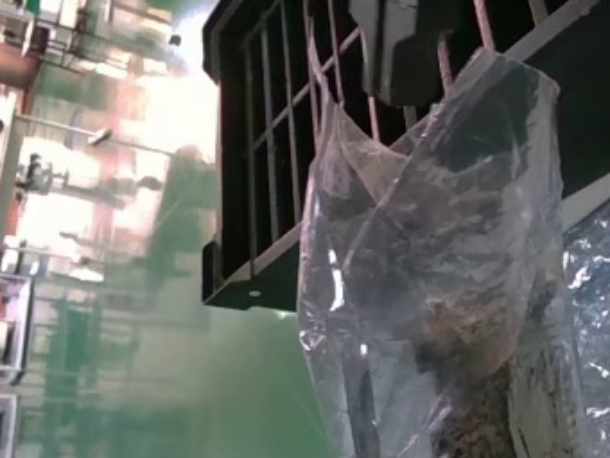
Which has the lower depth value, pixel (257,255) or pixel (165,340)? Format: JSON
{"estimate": "pixel (257,255)"}
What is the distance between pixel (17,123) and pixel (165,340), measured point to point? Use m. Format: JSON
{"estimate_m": 1.81}
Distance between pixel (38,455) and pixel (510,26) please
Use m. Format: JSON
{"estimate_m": 6.39}
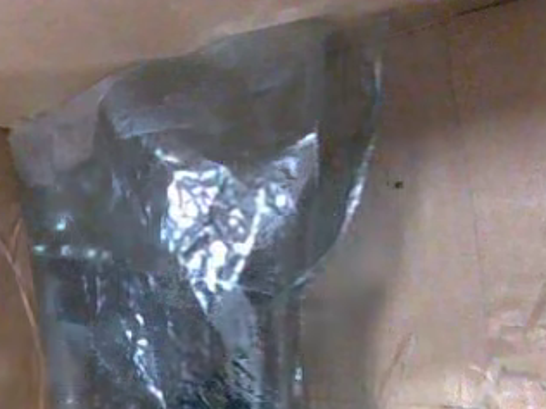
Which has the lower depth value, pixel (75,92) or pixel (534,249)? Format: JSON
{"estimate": "pixel (534,249)"}
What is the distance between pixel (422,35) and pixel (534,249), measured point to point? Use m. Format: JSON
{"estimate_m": 0.07}
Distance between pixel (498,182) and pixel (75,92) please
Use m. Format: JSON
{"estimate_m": 0.14}
